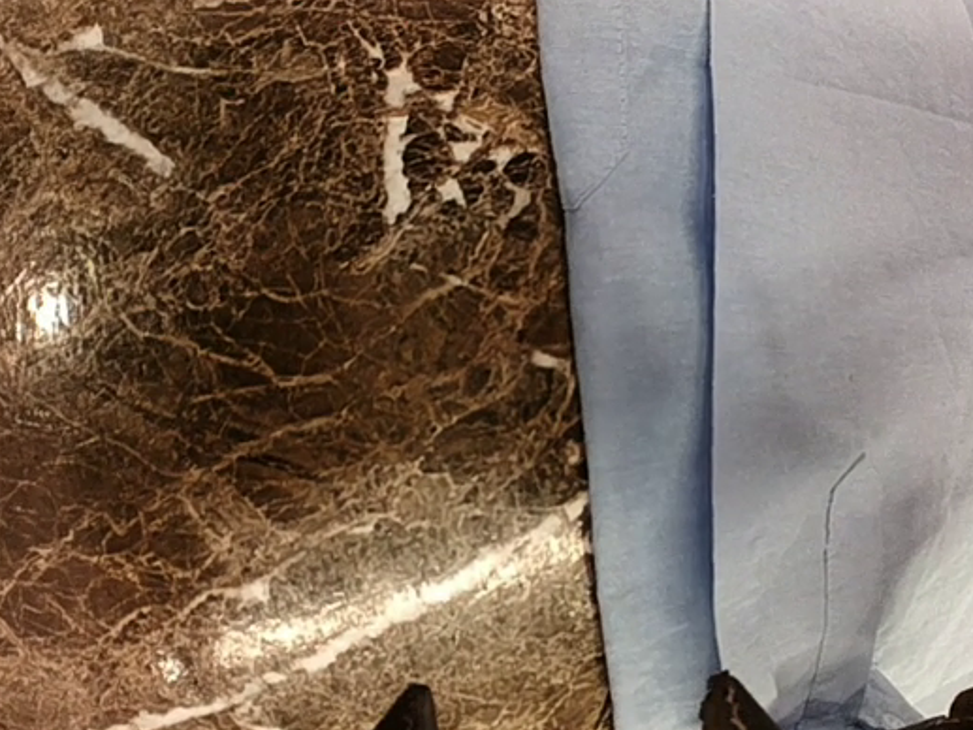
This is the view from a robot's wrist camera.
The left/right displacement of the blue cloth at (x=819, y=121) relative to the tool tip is 3.2 in right.
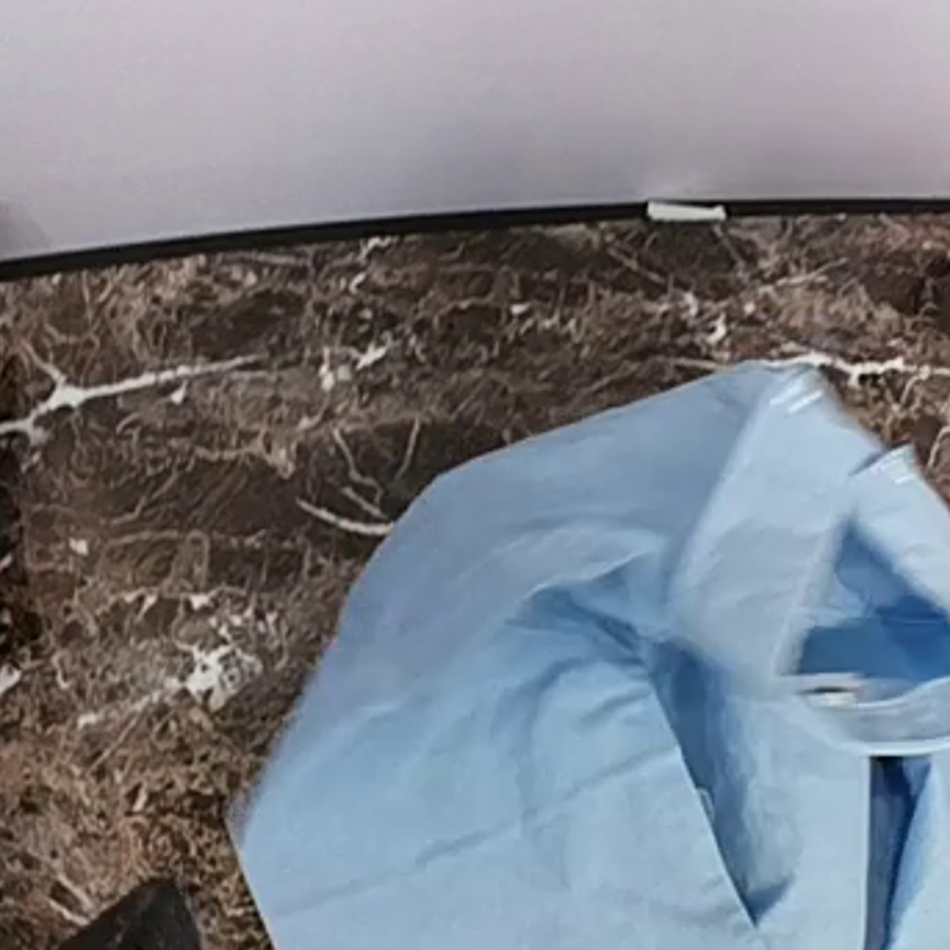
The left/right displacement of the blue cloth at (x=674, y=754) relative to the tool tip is 1.3 in right.
